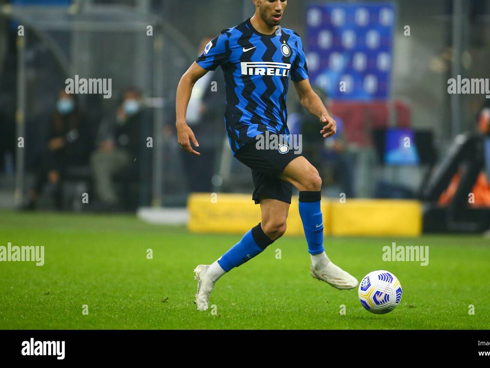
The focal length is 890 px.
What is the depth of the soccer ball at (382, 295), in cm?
578.5
